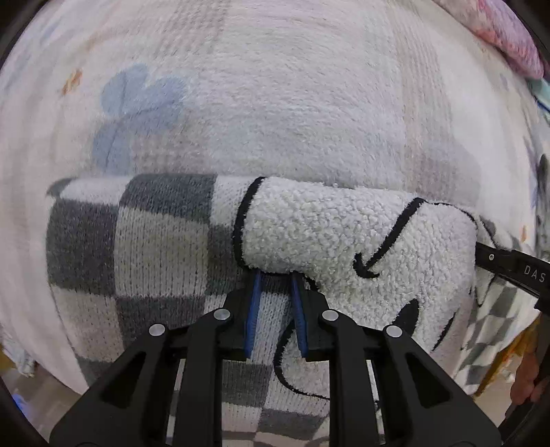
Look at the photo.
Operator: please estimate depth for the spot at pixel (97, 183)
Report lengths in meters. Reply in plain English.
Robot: 0.104 m from the camera.
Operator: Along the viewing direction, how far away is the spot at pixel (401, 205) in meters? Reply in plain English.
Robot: About 0.113 m.
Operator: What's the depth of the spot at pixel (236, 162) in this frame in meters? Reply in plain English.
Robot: 0.117 m from the camera.
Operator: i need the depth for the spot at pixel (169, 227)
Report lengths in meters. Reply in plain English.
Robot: Somewhere near 0.110 m.
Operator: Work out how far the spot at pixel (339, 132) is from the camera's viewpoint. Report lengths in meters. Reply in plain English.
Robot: Maybe 0.122 m.
